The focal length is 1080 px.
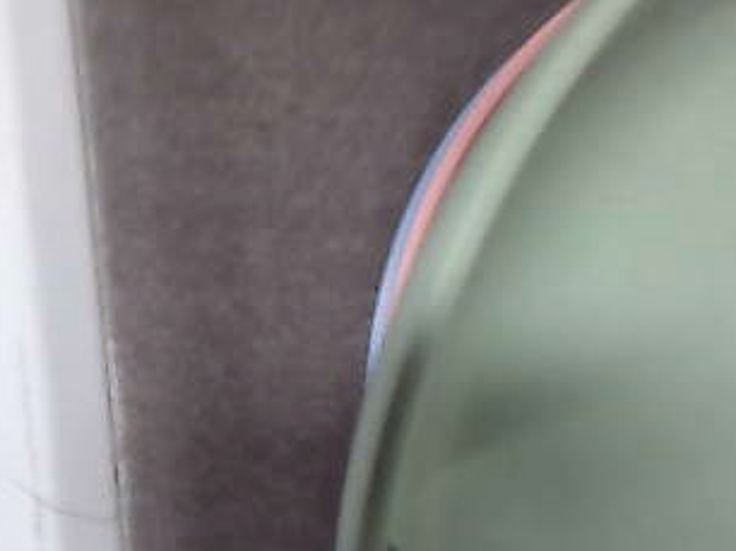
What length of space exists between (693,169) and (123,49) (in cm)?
12.8

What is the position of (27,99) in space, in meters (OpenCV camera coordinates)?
(-0.071, -0.036, 0.228)

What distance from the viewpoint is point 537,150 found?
0.14m

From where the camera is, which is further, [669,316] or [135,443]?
[135,443]

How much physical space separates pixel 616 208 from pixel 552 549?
51 mm

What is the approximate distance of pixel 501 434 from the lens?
15.2cm

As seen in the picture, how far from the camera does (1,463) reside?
0.737ft

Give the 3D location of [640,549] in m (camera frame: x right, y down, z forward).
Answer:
(0.043, 0.044, 0.171)

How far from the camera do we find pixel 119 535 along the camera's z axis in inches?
9.13

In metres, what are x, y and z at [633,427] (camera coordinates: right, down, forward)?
(0.041, 0.023, 0.166)

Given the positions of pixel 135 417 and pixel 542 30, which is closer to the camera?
pixel 135 417

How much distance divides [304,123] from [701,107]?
10.8 cm

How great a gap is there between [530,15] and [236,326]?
0.10 meters

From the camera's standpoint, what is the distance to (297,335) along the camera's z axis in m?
0.24

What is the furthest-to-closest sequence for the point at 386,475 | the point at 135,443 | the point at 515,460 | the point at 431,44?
the point at 431,44 > the point at 135,443 > the point at 515,460 > the point at 386,475

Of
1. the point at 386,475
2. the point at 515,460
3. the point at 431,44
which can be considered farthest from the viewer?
the point at 431,44

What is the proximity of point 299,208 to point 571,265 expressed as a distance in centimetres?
10.1

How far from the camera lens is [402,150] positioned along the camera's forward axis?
0.824ft

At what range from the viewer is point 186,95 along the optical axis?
237mm

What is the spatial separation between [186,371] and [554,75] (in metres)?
0.14

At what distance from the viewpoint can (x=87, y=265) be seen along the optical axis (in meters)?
0.23

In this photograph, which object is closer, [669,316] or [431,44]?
[669,316]

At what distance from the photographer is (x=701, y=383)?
17.1 centimetres
